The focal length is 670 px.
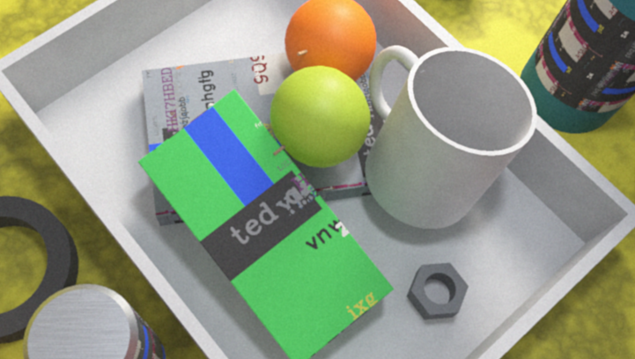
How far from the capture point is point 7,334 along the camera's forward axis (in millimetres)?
478

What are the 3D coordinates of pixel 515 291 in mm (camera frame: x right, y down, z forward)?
(157, 89, 537)

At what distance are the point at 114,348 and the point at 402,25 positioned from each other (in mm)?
348

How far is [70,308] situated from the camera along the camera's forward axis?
39.2 centimetres

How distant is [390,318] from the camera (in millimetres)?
522

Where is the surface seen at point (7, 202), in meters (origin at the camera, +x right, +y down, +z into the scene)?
(-0.240, 0.018, 0.515)

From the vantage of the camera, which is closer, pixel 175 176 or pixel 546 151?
pixel 175 176

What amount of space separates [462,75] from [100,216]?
0.279 m

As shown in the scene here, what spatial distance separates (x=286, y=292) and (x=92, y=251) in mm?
167

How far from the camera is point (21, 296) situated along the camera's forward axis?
1.681ft

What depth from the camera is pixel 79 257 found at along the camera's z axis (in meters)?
0.527

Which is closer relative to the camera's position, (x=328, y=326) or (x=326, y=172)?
(x=328, y=326)

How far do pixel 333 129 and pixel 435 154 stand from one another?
2.82 inches

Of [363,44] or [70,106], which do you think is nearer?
[363,44]

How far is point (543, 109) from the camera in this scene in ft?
1.922

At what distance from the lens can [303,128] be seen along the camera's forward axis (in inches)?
18.29

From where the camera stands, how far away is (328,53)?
1.677 feet
